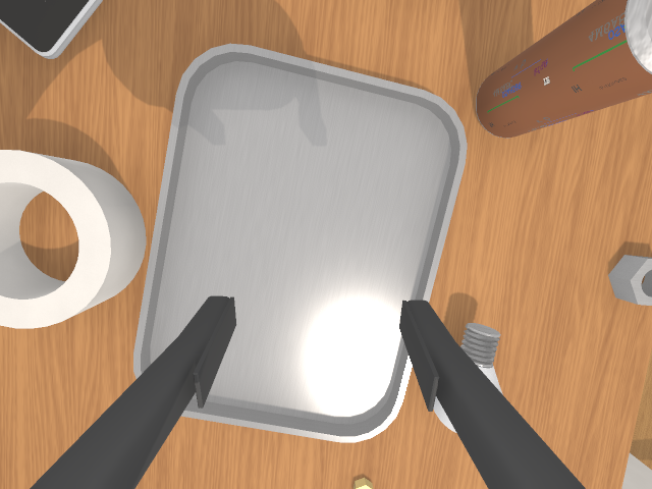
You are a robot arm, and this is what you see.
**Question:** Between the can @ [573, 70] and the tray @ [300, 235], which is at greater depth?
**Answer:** tray

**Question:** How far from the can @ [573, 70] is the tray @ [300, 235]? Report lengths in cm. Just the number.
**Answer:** 19.5

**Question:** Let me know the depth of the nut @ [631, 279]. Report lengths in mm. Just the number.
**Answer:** 271

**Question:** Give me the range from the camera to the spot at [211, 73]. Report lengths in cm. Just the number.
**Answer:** 25.1

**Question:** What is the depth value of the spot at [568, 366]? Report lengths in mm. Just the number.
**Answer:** 300

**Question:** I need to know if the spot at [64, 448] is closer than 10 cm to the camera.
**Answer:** No.

